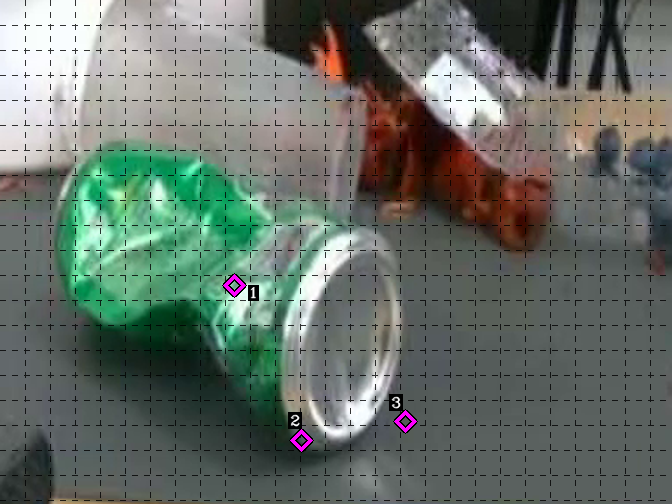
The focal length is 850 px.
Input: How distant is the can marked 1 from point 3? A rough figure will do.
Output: 3 in.
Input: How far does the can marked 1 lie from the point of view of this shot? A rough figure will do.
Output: 11 in.
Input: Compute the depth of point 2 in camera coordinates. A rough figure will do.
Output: 10 in.
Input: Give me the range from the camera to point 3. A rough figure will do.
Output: 12 in.
